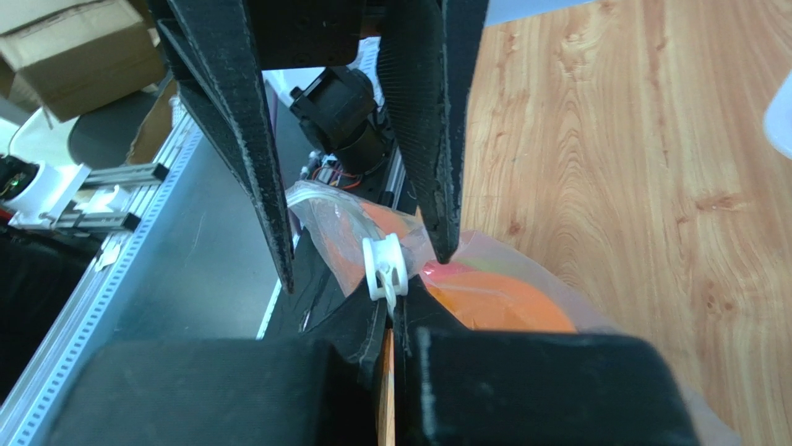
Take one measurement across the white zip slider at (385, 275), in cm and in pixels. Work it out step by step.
Actual size ≈ 1.2 cm
Endpoints: (365, 279), (407, 272)
Size in pixels = √((407 - 365)² + (279 - 272)²) = 43 px
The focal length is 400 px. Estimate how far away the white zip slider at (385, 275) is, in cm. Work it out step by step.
Depth = focal length · actual size / size in pixels = 400 · 1.2 / 43 = 11.2 cm
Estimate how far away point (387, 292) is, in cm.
10.9
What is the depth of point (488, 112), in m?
0.51
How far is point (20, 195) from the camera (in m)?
0.81
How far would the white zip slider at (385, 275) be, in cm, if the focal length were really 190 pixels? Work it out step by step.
Depth = focal length · actual size / size in pixels = 190 · 1.2 / 43 = 5.3 cm
